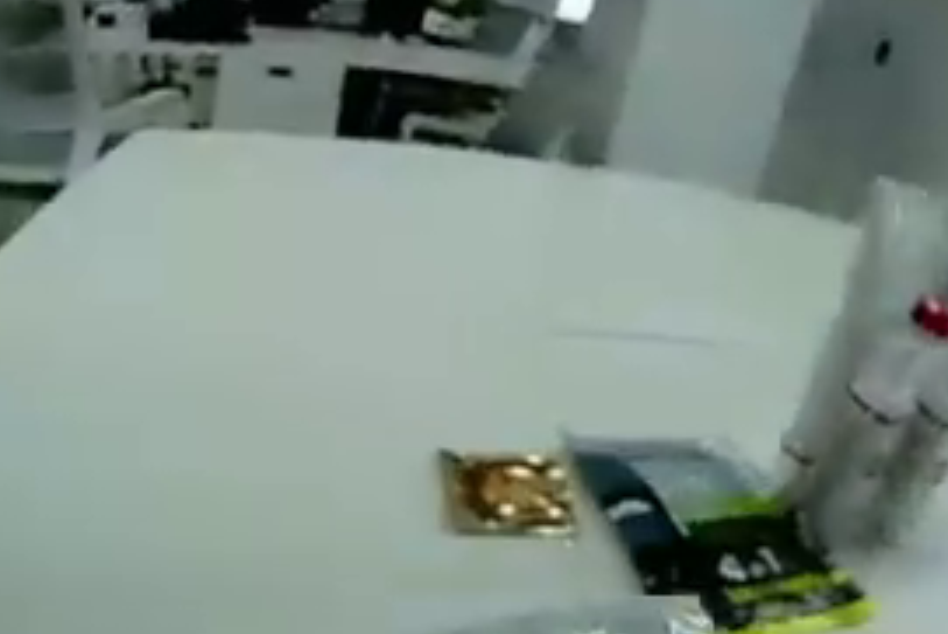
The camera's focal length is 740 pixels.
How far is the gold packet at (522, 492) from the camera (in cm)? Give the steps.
True size ≈ 6.6 cm
Edge pixels: (442, 492), (575, 492)
Apparent size = 575 − 442 = 133 px
Distance from the camera = focal length × true size ÷ apparent size = 740 × 6.6 ÷ 133 = 36.7 cm
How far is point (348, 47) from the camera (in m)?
2.192
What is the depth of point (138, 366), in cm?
37.7
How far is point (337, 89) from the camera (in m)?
2.042
